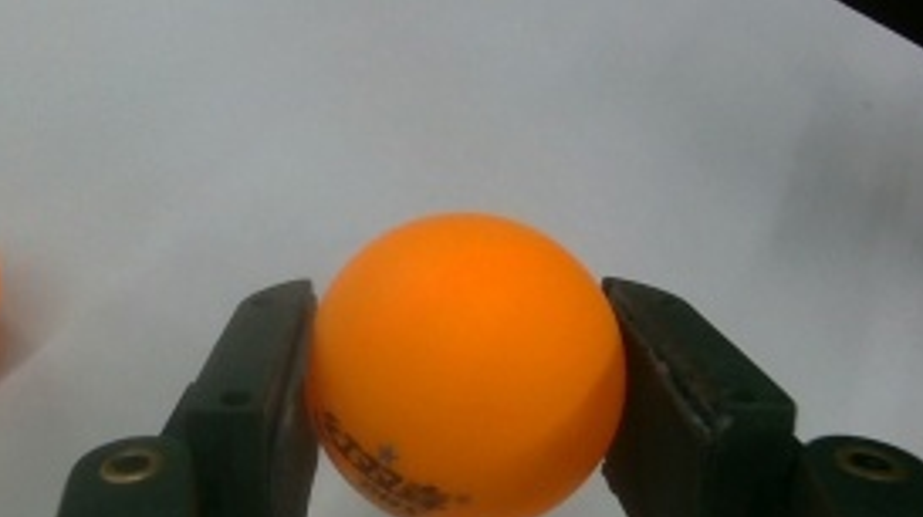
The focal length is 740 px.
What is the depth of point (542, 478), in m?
0.070
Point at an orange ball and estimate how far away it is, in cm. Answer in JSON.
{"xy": [468, 346], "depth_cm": 6.7}
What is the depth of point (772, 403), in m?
0.067
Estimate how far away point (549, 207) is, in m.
0.240
